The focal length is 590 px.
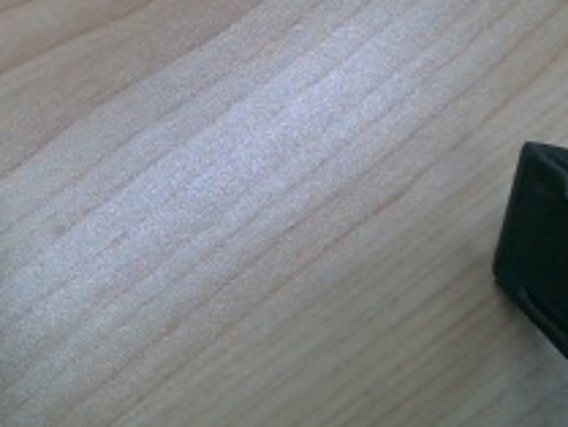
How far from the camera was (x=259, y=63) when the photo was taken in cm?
11.3

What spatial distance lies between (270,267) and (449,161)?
39mm

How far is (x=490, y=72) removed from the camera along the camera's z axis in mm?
122

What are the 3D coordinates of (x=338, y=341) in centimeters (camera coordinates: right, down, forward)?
(0.8, 2.0, 10.0)

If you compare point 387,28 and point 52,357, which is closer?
point 52,357

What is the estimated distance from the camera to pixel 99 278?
95 mm

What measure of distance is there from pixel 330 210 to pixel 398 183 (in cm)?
1.4

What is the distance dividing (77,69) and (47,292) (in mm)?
43

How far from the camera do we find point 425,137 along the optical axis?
0.114 m

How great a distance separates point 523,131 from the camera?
118mm

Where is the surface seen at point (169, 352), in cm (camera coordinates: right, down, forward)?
(-1.8, 2.2, 9.4)

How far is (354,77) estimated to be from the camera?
0.380 feet

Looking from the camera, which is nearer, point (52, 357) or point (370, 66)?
point (52, 357)

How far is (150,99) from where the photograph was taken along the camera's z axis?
107mm

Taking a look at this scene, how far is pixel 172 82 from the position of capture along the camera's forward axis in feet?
0.357

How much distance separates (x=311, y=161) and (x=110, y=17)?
4.9 cm

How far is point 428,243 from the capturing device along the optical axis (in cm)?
10.8

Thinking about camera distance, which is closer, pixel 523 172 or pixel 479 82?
pixel 523 172

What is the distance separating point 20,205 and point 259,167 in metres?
0.043

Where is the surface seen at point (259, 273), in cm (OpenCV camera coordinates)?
(-0.4, 1.0, 10.1)
